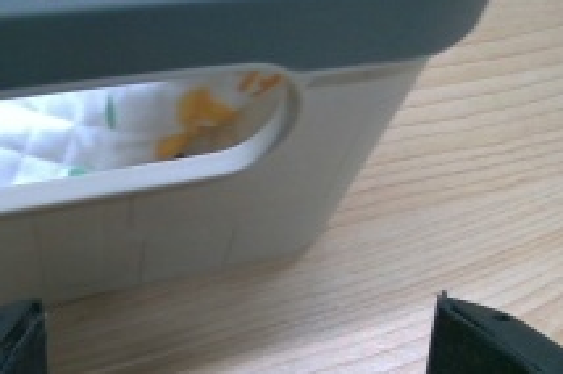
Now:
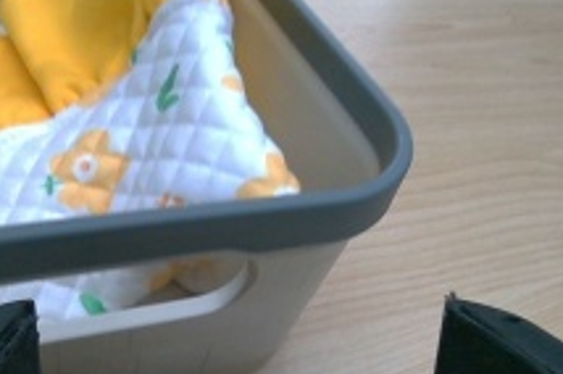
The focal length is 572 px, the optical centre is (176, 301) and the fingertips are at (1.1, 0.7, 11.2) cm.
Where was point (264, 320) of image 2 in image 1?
[302, 195]
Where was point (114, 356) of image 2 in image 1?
[111, 239]
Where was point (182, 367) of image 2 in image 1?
[200, 258]
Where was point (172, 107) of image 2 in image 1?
out of view
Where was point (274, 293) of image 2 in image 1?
[318, 151]
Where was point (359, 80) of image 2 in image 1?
out of view
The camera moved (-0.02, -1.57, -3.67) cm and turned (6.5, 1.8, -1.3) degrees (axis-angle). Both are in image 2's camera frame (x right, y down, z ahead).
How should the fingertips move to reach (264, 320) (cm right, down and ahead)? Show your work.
Same point in image 1: (302, 195)
Lens distortion: small
Corrected for the turn = (302, 195) rotated by (-6.5, -1.8, 1.3) degrees = (283, 264)
Disparity in y = 264 - 320 = -56 px
Pixels from centre = 264 - 301 = -37 px
Depth = (focal length × move down - pixels from centre × move ahead) / disparity = (572 × (-1.57) - (-37) × (-3.67)) / (-56) = (-898.04 - 135.79) / (-56) = -1033.83 / (-56) = 18.5 cm
Right of the camera = (x - centre x) × depth / focal length = (264 - 176) × 18.5 / 572 = 2.8 cm
Down from the camera = (y - centre y) × depth / focal length = (320 - 301) × 18.5 / 572 = 0.6 cm
From the fingertips = (right, down, depth) - fingertips = (2.8, 0.6, 18.5) - (1.1, 0.7, 11.2) = (1.7, -0.1, 7.3) cm
Would the fingertips close on that exact spot? no
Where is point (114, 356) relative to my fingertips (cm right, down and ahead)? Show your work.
Same point in image 1: (111, 239)
Lens distortion: small
Corrected for the turn = (111, 239) rotated by (-6.5, -1.8, 1.3) degrees = (94, 302)
Disparity in y = 302 - 356 = -54 px
Pixels from centre = 302 - 301 = 1 px
Depth = (focal length × move down - pixels from centre × move ahead) / disparity = (572 × (-1.57) - 1 × (-3.67)) / (-54) = (-898.04 - (-3.67)) / (-54) = -894.37 / (-54) = 16.6 cm
Right of the camera = (x - centre x) × depth / focal length = (114 - 176) × 16.6 / 572 = -1.8 cm
Down from the camera = (y - centre y) × depth / focal length = (356 - 301) × 16.6 / 572 = 1.6 cm
From the fingertips = (right, down, depth) - fingertips = (-1.8, 1.6, 16.6) - (1.1, 0.7, 11.2) = (-2.9, 0.9, 5.4) cm
Would the fingertips close on that exact spot? no
